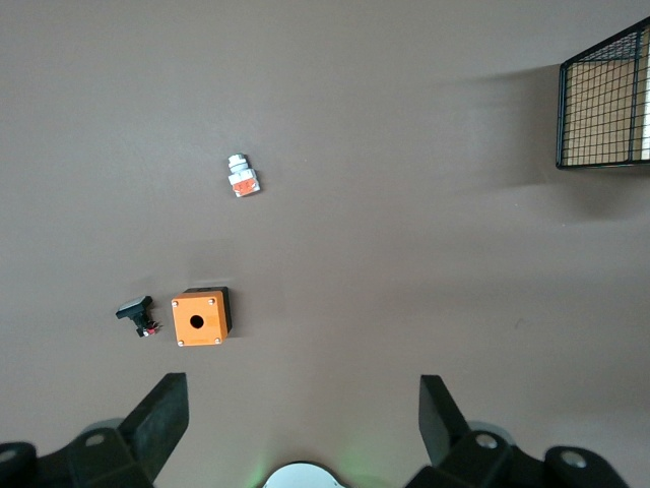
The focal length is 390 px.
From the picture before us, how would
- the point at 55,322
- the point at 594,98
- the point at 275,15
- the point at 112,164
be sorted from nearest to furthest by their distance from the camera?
the point at 594,98 < the point at 275,15 < the point at 112,164 < the point at 55,322

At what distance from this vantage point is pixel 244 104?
611 mm

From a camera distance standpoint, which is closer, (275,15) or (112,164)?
(275,15)

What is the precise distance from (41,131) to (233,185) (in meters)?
0.33

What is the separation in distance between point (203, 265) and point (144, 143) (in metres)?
0.21

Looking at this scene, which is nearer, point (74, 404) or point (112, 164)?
point (112, 164)

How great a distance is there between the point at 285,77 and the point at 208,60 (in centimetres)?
12.2

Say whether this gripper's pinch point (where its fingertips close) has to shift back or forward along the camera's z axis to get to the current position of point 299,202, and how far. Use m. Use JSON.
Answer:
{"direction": "forward", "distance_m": 0.470}

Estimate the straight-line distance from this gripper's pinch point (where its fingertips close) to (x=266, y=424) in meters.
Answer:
0.60

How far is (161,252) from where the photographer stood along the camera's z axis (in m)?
0.65

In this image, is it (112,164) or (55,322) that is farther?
(55,322)

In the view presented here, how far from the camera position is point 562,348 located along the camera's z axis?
66.7 cm

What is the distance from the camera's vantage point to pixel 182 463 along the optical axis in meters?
0.72

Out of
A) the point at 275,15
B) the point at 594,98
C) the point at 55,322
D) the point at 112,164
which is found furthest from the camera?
the point at 55,322

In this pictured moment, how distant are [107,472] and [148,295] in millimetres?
633

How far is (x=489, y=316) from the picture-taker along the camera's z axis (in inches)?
25.99

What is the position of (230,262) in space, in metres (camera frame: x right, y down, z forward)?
(-0.163, 0.024, 0.653)

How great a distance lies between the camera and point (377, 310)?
66.2 cm

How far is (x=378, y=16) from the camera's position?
588mm

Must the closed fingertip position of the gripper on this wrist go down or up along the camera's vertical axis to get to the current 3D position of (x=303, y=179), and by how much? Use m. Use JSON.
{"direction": "up", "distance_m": 0.172}

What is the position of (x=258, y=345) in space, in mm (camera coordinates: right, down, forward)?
(-120, 166, 677)

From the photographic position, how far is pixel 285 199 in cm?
63.4

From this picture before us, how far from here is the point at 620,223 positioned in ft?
2.07

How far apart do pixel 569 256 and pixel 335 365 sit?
42.9 cm

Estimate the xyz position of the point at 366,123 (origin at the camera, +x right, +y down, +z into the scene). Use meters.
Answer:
(0.059, -0.195, 0.613)

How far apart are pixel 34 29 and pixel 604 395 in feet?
3.63

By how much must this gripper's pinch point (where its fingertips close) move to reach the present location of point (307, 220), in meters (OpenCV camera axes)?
(-0.024, -0.108, 0.475)
